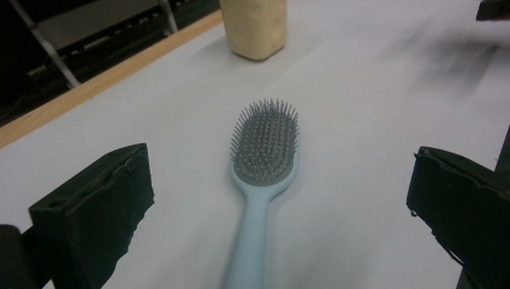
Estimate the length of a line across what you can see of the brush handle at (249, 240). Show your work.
Physical span ≈ 2.4 cm
Endpoints: (236, 240), (265, 242)
Span in the image = sqrt((265 - 236)^2 + (242 - 240)^2) = 29 px
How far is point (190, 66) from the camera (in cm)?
44.4
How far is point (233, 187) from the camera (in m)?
0.275
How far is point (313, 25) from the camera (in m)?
0.497
